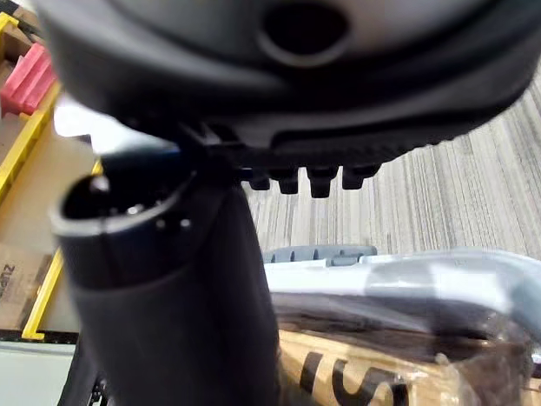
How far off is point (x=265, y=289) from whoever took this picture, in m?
The distance between the lens and point (x=265, y=289) is 0.082 metres.

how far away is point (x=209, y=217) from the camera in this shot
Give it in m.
The camera is separated from point (x=209, y=217) by 0.061 metres.

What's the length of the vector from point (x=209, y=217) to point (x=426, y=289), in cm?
The vector from point (x=209, y=217) to point (x=426, y=289) has a length of 8.4 centimetres.

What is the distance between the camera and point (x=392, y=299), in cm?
In this image, the depth of point (x=392, y=299) is roughly 10.3 centimetres.

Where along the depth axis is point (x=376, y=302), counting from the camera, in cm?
Seen from the camera, point (x=376, y=302) lies at a depth of 10.7 centimetres.

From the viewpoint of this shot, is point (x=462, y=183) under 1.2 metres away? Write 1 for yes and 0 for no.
1

